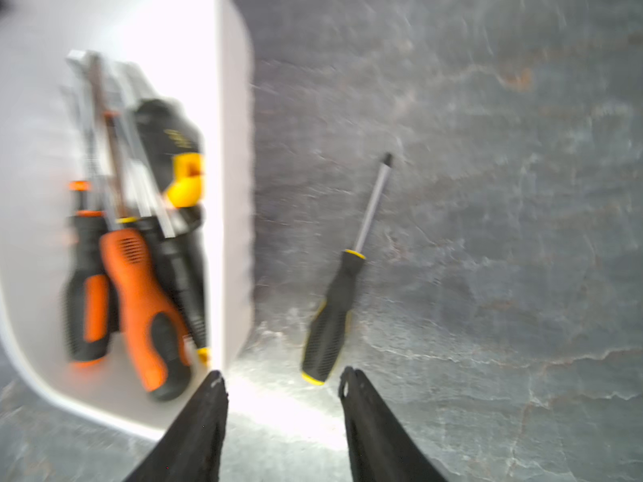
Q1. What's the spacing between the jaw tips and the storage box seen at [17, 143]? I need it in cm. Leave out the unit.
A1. 22.0

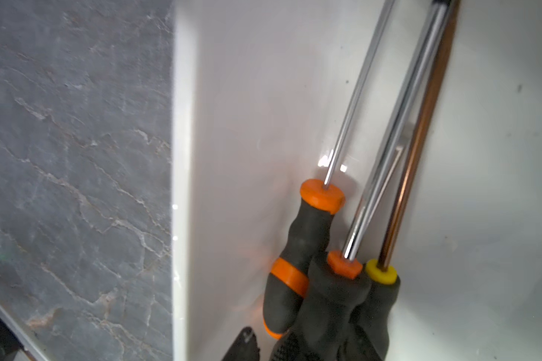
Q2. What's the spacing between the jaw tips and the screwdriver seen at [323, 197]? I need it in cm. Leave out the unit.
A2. 5.4

